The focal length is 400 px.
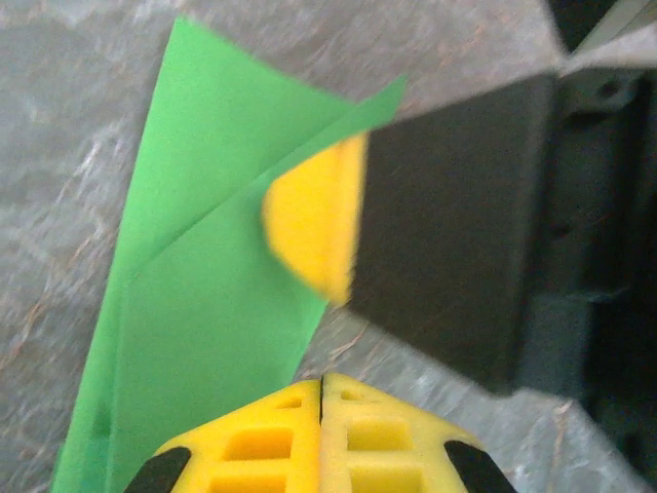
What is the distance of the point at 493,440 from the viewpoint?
14.7cm

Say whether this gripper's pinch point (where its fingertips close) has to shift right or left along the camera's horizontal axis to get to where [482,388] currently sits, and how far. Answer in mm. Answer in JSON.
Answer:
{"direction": "right", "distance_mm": 28}

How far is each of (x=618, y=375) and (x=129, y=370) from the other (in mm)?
94

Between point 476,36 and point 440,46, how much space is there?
1.18 inches

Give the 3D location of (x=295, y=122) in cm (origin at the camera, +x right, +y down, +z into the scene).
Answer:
(-0.9, -3.8, 12.4)

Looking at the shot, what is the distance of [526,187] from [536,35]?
7.96 inches

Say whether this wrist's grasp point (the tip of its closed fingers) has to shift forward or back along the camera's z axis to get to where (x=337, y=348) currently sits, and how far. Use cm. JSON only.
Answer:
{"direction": "forward", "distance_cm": 2.5}

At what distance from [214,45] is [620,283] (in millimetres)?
114

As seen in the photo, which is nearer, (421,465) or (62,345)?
(421,465)

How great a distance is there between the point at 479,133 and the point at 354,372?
0.255ft

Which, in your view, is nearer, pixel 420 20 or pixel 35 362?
pixel 35 362

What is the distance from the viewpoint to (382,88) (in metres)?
0.148

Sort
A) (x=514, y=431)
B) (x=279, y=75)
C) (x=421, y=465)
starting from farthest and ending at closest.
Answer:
(x=514, y=431) → (x=279, y=75) → (x=421, y=465)

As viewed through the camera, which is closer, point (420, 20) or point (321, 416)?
point (321, 416)

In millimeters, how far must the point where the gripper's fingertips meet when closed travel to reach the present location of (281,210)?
45

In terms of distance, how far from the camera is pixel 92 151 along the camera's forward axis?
3.65 inches

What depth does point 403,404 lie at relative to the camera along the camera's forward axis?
0.076 meters

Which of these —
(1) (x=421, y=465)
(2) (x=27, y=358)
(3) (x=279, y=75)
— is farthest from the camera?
(3) (x=279, y=75)

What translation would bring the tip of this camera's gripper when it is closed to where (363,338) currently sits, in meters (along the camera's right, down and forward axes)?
(0.011, -0.007, 0.030)

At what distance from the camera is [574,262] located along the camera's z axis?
7.2 cm

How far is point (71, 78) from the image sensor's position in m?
0.093

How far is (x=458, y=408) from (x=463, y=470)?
3.63 inches

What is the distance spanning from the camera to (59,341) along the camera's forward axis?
8.3 centimetres

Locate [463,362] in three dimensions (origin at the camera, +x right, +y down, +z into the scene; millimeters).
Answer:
(25, 21, 73)

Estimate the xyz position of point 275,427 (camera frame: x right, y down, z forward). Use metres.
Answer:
(-0.009, 0.032, 0.072)

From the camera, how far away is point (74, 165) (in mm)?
90

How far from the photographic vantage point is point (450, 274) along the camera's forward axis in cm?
7.3
